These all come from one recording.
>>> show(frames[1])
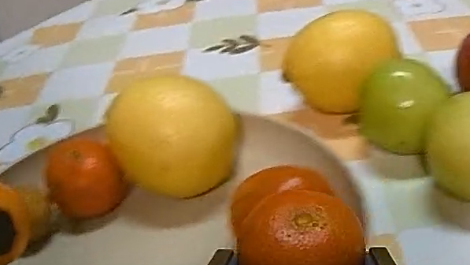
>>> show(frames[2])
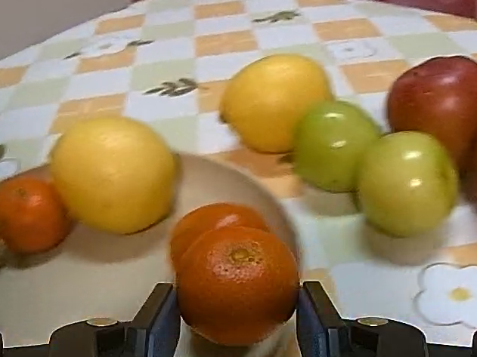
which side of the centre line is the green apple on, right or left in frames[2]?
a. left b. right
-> b
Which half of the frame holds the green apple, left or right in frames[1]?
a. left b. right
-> b
